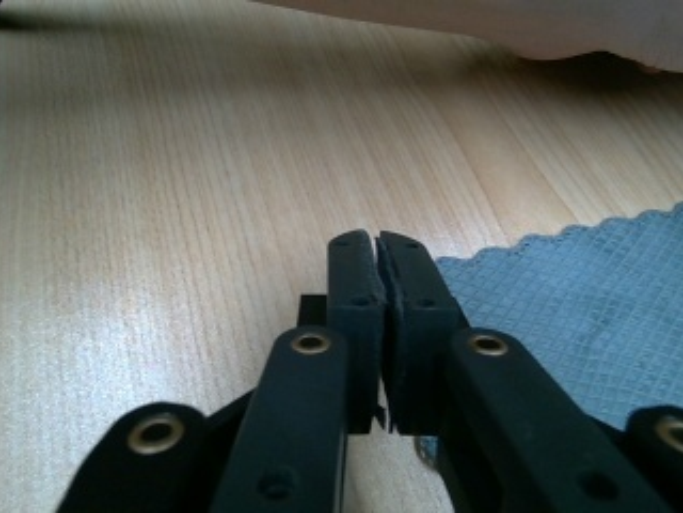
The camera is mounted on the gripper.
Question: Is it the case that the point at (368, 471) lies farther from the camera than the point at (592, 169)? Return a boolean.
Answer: False

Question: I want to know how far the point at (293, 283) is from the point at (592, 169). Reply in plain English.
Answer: Approximately 100mm.

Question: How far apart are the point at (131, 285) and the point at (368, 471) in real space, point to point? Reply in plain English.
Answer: 68mm or so.

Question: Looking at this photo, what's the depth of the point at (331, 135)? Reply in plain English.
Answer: About 138mm.

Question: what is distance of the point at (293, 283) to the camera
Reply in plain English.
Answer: It's 114mm away.

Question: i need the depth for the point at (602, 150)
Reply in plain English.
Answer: It's 149mm away.

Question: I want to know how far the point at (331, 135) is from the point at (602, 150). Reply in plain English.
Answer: Around 87mm.

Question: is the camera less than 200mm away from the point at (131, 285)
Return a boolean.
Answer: True

